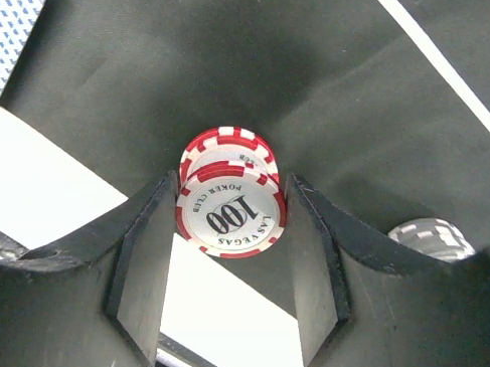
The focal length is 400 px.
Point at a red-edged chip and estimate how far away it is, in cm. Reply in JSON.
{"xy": [231, 207], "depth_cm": 13.6}
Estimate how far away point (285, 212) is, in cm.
13.7
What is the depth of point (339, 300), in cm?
7.5
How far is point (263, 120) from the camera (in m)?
0.156
